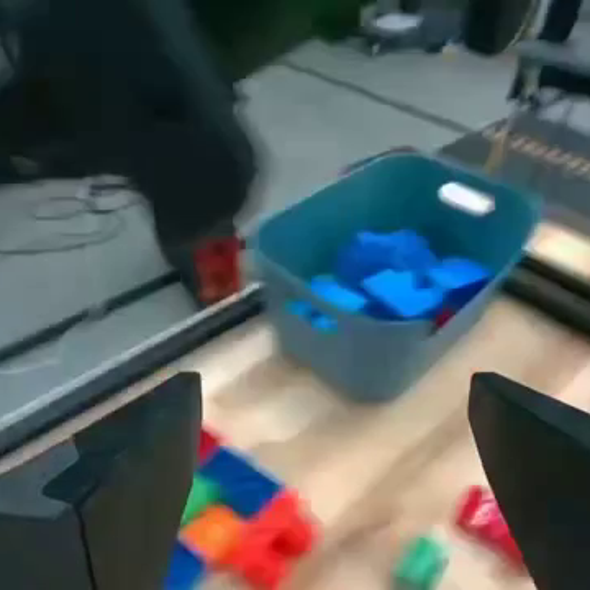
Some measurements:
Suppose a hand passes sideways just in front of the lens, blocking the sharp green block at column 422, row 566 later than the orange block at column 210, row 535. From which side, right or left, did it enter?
Left.
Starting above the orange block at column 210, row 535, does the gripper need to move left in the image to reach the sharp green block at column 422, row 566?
No.
